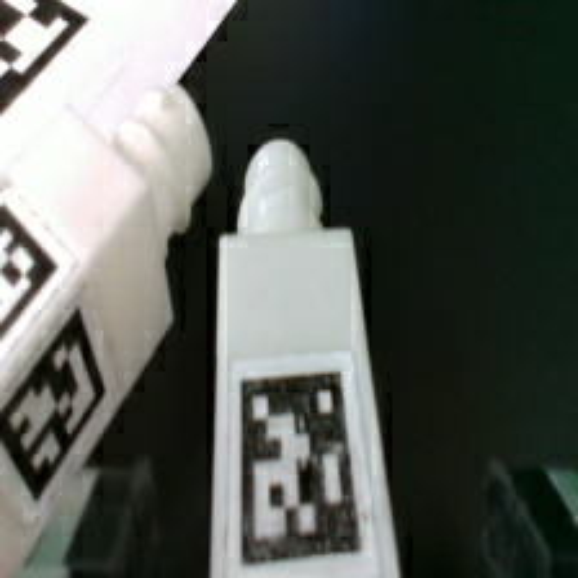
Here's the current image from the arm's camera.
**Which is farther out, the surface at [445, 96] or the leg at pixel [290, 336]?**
the surface at [445, 96]

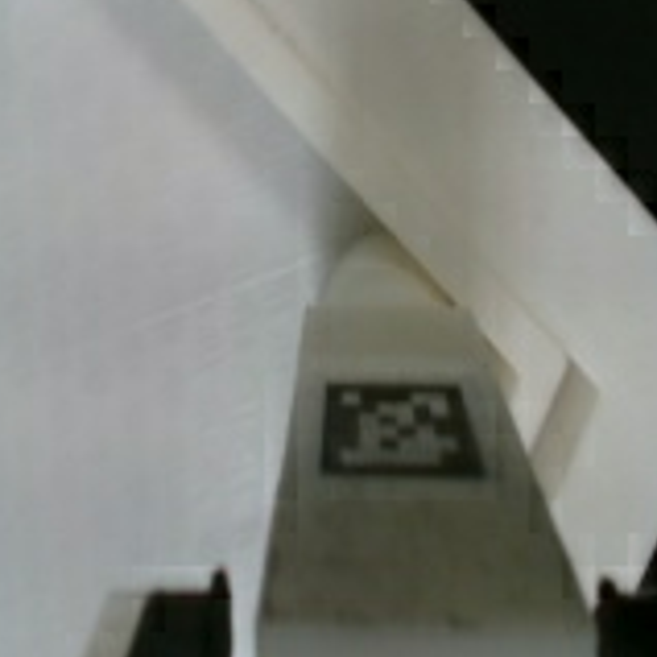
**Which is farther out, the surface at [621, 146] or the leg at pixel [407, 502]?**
the surface at [621, 146]

